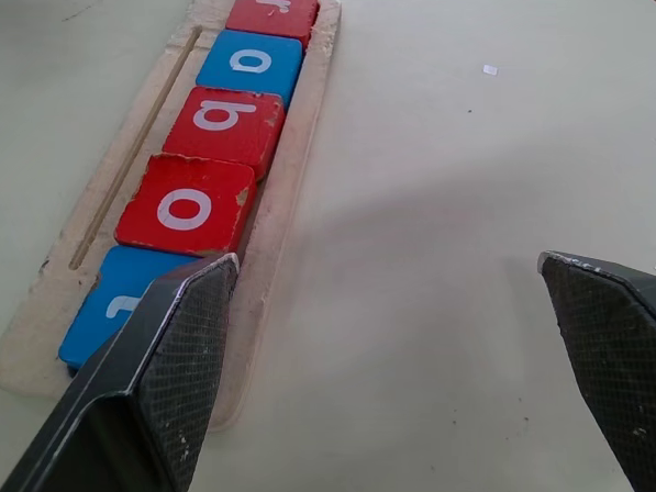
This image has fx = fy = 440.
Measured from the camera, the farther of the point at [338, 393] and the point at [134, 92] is the point at [134, 92].
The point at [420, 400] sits 10.7 cm from the camera.
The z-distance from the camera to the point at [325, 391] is 10.6 cm.
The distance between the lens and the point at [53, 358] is 10.3 cm.
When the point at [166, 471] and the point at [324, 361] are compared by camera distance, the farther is the point at [324, 361].
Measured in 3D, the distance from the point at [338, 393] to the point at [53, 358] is 7.0 cm.
